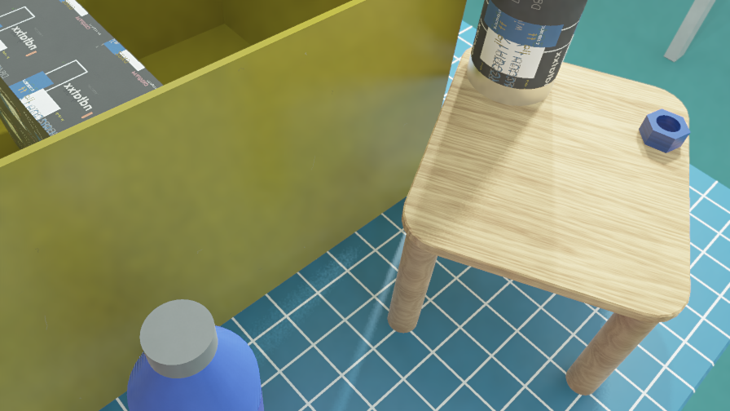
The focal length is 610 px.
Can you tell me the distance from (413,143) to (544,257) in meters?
0.165

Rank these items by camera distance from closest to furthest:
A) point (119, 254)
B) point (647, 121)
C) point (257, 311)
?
1. point (119, 254)
2. point (647, 121)
3. point (257, 311)

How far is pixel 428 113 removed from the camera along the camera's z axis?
467mm

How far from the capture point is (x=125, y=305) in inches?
13.73

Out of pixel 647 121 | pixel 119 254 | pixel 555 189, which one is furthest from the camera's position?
pixel 647 121

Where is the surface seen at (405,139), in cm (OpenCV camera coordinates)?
(3.1, -5.0, 46.6)

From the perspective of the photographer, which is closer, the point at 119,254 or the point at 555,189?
the point at 119,254

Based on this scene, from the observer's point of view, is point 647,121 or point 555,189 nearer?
point 555,189

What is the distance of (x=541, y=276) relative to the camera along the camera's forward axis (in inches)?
13.45

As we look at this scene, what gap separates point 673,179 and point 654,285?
90 mm

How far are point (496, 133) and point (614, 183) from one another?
0.081 meters

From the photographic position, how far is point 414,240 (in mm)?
355

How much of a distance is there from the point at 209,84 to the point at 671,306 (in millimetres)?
270

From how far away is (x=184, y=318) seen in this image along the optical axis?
25.8 cm

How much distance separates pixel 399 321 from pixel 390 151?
126 mm

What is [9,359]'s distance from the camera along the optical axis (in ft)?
1.013

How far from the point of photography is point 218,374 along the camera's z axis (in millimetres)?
270

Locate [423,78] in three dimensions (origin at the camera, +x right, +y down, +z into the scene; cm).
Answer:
(4.0, -8.8, 42.7)

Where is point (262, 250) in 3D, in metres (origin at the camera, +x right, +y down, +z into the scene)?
(-0.070, 0.031, 0.419)

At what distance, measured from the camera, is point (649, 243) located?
36.3cm

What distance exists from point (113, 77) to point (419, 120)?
0.715ft

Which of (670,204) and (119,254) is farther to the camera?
(670,204)

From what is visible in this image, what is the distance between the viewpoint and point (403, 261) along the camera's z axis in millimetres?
390
